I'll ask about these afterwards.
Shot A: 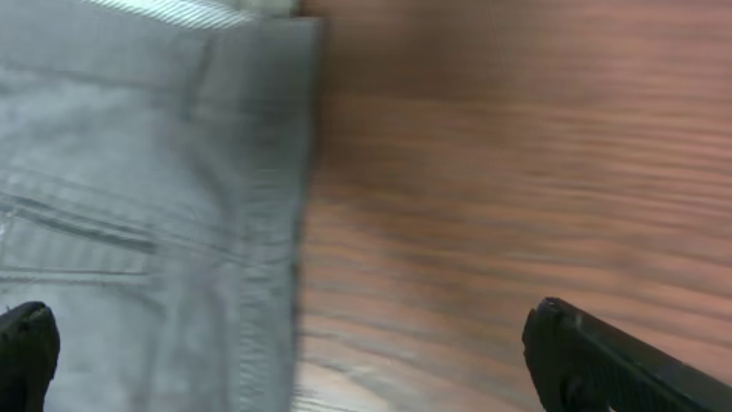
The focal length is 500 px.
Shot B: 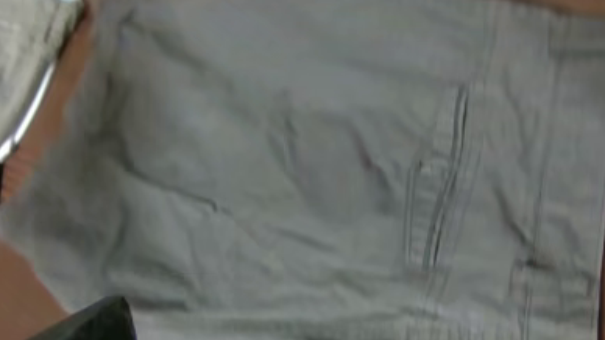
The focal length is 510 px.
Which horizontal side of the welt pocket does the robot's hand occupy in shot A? right
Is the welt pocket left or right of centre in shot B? right
